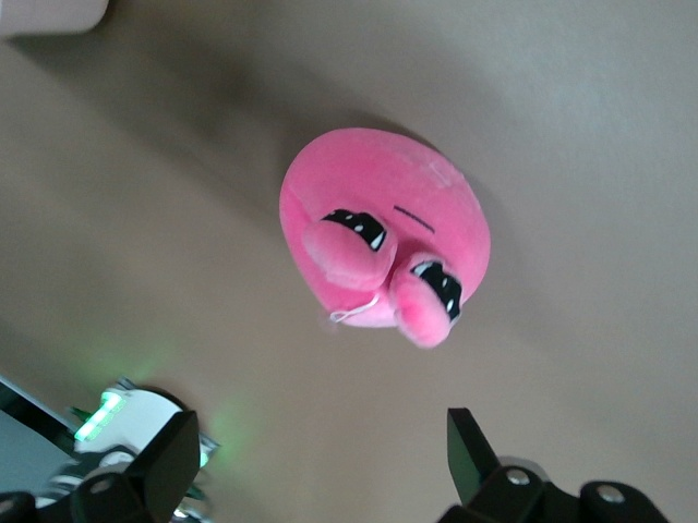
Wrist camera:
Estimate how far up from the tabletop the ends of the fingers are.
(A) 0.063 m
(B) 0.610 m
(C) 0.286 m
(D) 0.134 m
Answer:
C
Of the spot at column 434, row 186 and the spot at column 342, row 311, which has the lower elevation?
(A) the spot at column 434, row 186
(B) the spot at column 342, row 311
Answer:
A
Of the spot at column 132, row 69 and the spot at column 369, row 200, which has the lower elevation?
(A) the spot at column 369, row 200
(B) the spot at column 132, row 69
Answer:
B
